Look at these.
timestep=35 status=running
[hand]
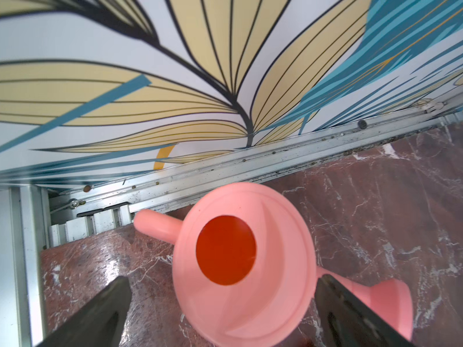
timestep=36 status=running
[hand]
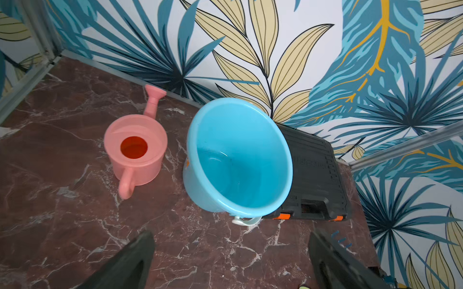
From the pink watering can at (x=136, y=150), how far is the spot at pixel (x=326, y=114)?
Somewhere around 23.1 inches.
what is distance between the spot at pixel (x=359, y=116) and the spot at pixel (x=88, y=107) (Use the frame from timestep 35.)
Just about 16.6 inches.
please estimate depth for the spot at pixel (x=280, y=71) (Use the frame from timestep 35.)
The camera is 6.1 inches from the spot at pixel (x=280, y=71).
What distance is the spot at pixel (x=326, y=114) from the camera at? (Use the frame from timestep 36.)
The depth is 22.5 inches.
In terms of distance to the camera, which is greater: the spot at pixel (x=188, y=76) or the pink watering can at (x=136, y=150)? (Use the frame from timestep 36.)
Looks like the spot at pixel (x=188, y=76).
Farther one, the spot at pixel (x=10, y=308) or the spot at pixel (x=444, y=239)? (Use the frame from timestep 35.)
The spot at pixel (x=444, y=239) is the more distant one.
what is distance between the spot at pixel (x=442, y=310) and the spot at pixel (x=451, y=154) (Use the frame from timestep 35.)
About 9.5 inches.
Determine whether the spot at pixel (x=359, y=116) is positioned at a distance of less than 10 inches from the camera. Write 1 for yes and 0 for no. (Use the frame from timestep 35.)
0
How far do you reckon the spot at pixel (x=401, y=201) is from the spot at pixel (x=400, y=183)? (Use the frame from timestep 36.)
2.7 inches
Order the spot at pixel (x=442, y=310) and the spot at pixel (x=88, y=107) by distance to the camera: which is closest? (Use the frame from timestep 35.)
It looks like the spot at pixel (x=88, y=107) is nearer.
